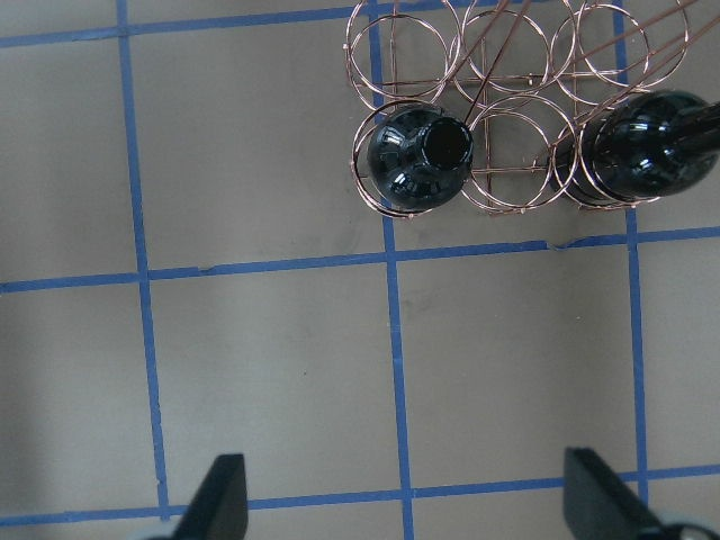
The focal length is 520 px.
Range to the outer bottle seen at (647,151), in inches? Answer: It's roughly 13.5 inches from the lens.
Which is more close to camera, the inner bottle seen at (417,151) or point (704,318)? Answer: The nearer one is the inner bottle seen at (417,151).
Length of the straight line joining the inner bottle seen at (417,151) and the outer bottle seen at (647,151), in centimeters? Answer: 17.7 centimeters or so.
